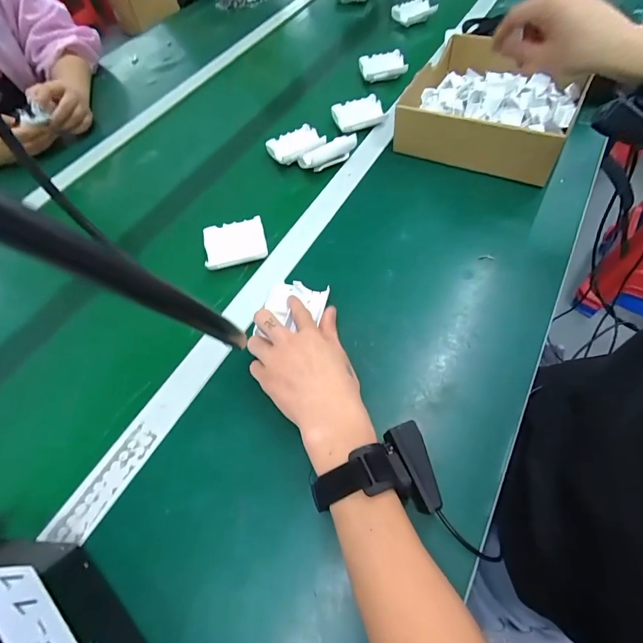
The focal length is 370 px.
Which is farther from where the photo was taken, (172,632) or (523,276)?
(523,276)

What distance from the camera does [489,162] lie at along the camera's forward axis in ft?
1.694

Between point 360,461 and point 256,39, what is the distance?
0.968 m

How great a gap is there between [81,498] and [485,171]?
620 mm

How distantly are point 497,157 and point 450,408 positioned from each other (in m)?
0.352

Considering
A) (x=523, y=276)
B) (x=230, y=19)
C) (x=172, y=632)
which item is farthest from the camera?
(x=230, y=19)

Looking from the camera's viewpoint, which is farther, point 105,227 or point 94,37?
point 94,37

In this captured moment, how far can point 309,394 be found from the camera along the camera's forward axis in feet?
1.041

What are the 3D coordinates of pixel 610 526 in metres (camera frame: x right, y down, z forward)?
(0.269, 0.191, 0.346)

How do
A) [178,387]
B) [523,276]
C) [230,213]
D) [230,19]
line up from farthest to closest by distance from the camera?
[230,19]
[230,213]
[523,276]
[178,387]

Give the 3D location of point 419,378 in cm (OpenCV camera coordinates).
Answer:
(10.4, 6.0, 39.5)

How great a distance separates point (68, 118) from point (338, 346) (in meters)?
0.670

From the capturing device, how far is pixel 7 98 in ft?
2.457

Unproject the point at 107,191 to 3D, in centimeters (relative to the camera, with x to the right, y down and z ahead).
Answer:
(-36.8, -22.3, 63.9)

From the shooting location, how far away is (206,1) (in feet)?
3.144

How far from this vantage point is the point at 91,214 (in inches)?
24.76

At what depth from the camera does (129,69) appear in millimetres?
839

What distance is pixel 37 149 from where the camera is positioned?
2.111ft

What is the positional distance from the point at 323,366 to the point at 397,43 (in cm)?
85.8

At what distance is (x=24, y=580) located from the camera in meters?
0.238

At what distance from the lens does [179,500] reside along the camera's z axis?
0.343 meters

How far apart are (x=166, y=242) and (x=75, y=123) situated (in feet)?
1.134

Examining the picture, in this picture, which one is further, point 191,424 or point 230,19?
point 230,19
